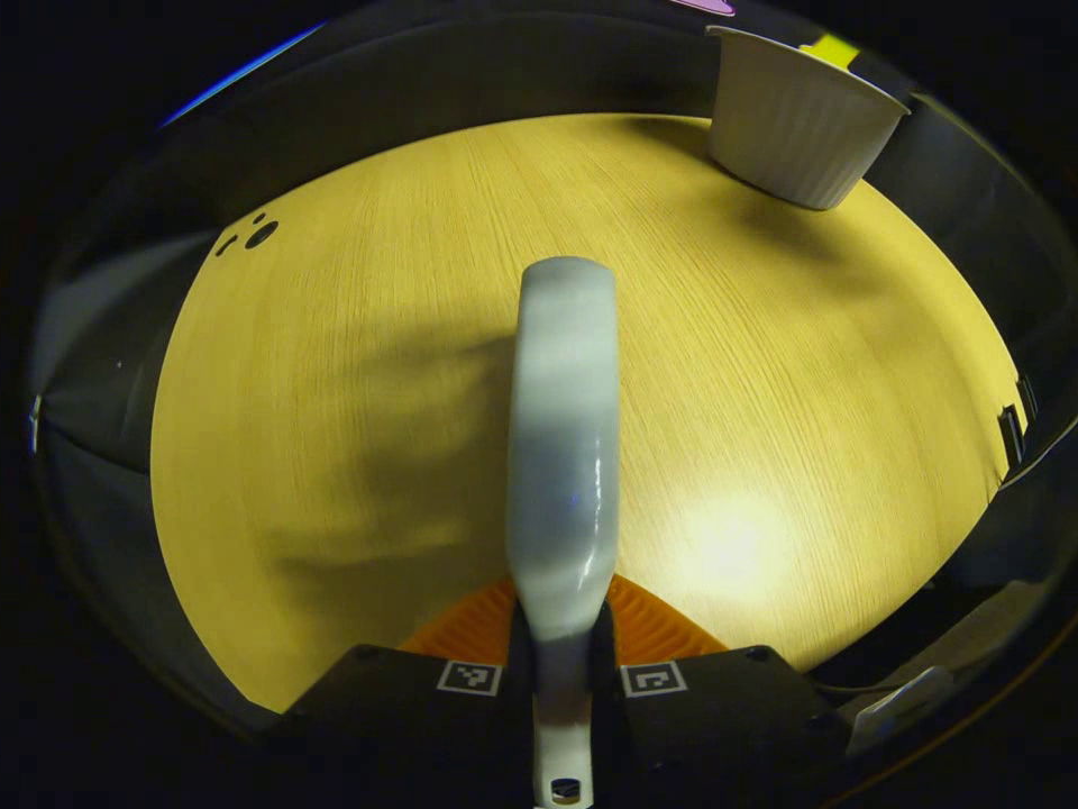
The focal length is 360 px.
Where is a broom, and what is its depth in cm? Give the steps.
Position in the image: (564, 438)
Opposite edges: (506, 533), (618, 533)
Size in pixels = 618 − 506 = 112 px
Actual size ≈ 3.4 cm
Depth = focal length × actual size ÷ size in pixels = 360 × 3.4 ÷ 112 = 10.9 cm
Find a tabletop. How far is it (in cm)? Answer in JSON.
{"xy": [345, 450], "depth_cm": 18.6}
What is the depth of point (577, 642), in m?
0.092
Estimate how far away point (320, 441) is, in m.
0.188
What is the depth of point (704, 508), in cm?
17.2
